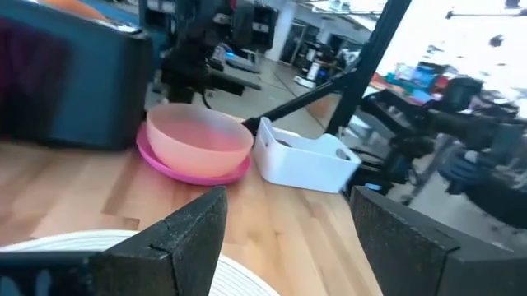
How far does the bowl located at [189, 152] sit to either side of the jaws, in inches? Use signs: + is right. -4.5
How far is the pink plate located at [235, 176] laterally from where the fingertips are, in inches? Use signs: + is right. -2.4
Along the gripper's axis, how far is the pink plate ahead of the jaws, in inches? 11.5
What advance is still needed to bring the fingertips level with the bowl located at [189, 152], in inches? 9.6
